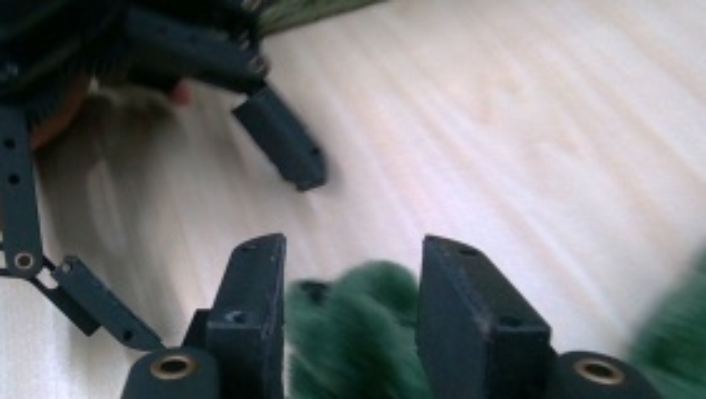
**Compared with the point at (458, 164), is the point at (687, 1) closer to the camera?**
nope

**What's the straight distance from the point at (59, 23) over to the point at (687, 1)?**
about 10.7 in

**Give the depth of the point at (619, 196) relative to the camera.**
about 8.3 in

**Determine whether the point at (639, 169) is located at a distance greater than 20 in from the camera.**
nope

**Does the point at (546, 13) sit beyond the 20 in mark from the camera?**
nope

